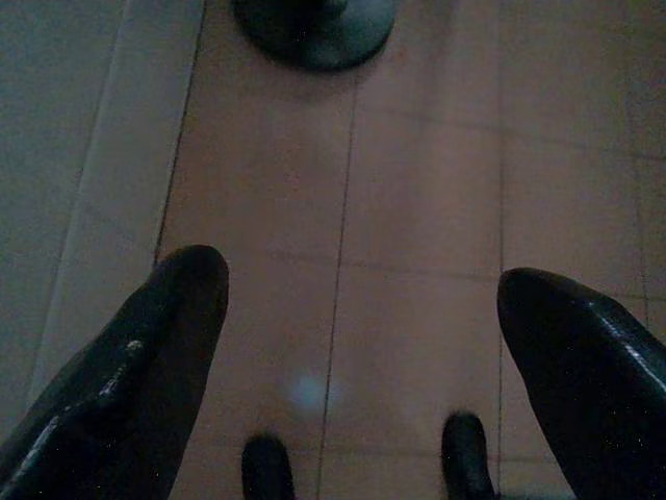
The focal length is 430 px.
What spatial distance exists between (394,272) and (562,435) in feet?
2.067

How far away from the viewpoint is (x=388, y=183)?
733 mm

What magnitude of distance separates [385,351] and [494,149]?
42.0 centimetres

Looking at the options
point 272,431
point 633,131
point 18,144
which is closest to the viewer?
point 18,144

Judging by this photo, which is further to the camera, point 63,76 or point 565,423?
point 63,76

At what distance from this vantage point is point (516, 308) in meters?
0.093

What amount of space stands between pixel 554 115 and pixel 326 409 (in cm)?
68.8

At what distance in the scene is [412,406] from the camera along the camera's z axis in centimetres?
67.0

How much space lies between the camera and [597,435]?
6.8cm

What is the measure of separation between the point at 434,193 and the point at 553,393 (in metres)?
0.686

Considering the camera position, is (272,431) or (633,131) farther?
(633,131)

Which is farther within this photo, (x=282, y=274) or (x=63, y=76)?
(x=282, y=274)

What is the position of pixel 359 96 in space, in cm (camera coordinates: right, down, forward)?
(4.1, -27.1, 75.4)

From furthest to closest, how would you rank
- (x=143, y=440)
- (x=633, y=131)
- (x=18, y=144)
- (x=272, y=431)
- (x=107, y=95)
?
(x=633, y=131)
(x=272, y=431)
(x=107, y=95)
(x=18, y=144)
(x=143, y=440)

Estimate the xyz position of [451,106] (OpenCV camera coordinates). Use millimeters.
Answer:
(212, -262, 781)

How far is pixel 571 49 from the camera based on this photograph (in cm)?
84.3

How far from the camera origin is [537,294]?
8.5 cm

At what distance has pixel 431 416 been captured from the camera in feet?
2.208

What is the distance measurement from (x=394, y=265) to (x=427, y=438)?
10.90 inches

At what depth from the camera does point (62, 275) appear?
396mm

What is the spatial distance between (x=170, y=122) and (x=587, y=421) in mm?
679

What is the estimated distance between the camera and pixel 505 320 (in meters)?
0.099

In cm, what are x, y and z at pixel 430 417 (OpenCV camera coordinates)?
(14.9, 26.6, 67.3)
